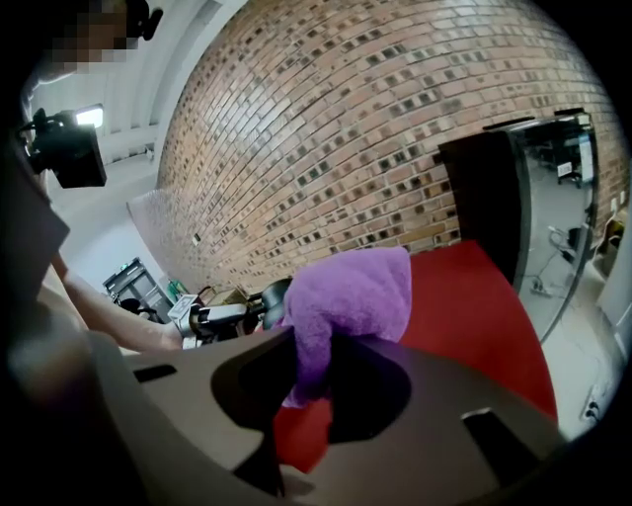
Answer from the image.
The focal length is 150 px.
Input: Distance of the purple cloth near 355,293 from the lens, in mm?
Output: Roughly 93 millimeters.
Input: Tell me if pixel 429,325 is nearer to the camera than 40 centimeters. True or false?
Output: True.
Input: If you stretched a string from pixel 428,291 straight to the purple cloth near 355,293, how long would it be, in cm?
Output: Looks like 35.5 centimeters.
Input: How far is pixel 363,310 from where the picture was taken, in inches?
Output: 3.5 inches.
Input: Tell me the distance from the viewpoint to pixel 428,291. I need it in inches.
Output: About 12.7 inches.
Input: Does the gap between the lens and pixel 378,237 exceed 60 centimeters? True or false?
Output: True.
